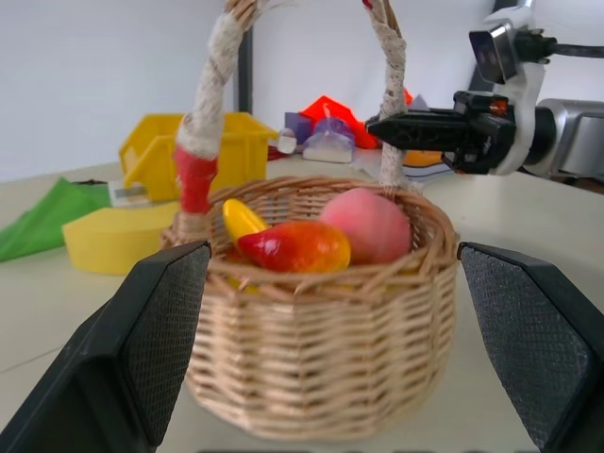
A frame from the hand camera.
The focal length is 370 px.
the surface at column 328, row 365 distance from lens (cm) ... 17.7
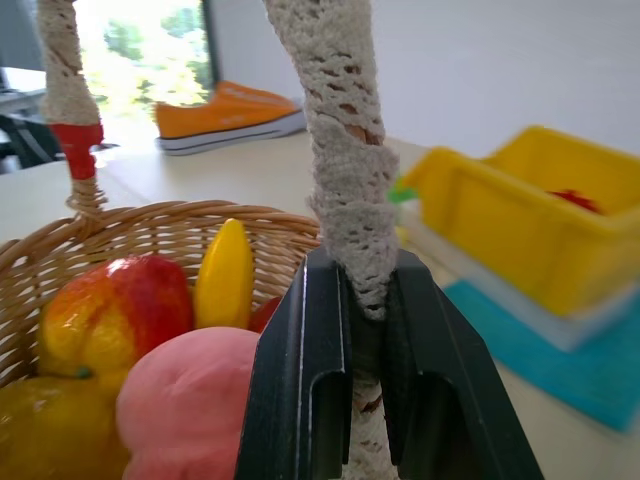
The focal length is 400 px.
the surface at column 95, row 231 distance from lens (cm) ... 22.5
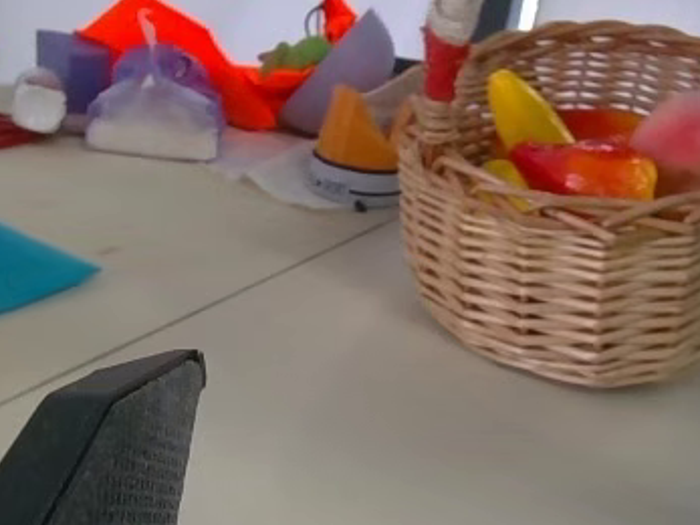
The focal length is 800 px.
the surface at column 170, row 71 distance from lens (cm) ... 63.6
